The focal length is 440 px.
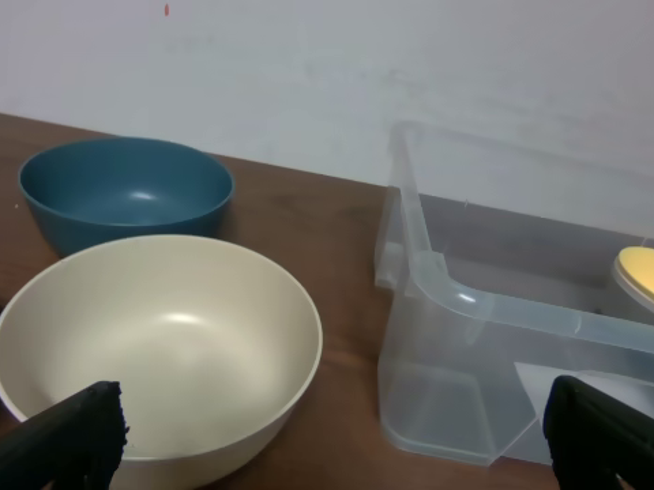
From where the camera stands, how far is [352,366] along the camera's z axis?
0.33 m

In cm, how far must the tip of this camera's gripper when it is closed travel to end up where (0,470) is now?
5.6

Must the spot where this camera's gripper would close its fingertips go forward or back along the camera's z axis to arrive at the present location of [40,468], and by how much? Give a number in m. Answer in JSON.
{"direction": "back", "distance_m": 0.027}

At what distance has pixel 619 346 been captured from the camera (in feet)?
0.65

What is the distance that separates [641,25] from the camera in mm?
521

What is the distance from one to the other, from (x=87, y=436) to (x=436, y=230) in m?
0.43

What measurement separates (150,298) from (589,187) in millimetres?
423

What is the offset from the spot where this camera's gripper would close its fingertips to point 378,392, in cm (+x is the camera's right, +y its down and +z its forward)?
(3.7, 7.1, 21.9)

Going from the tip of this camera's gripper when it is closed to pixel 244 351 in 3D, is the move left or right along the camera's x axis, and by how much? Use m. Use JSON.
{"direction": "left", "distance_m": 0.057}

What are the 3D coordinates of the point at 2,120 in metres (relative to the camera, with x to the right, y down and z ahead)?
(-0.425, -0.163, 0.572)

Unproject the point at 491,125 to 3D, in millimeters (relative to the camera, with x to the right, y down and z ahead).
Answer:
(219, -159, 590)

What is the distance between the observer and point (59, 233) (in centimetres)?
32.2

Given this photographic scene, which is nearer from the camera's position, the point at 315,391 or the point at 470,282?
the point at 315,391

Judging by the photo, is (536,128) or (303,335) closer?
(303,335)

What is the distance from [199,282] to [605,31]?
55.0 centimetres

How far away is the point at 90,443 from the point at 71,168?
396 millimetres

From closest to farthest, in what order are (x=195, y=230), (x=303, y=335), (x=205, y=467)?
(x=205, y=467) → (x=303, y=335) → (x=195, y=230)

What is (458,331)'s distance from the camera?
20.9cm

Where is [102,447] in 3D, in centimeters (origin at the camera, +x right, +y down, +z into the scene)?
(-4.4, 4.0, 8.6)

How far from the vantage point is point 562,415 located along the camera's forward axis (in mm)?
89

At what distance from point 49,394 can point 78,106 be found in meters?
0.47

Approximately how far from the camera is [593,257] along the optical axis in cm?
48.5

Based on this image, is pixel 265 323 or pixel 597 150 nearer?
pixel 265 323

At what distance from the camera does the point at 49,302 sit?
258 mm

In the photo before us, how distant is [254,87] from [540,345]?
0.48 m

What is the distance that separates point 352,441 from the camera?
27.7cm

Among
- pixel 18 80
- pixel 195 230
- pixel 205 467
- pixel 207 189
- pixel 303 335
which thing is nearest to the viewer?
pixel 205 467
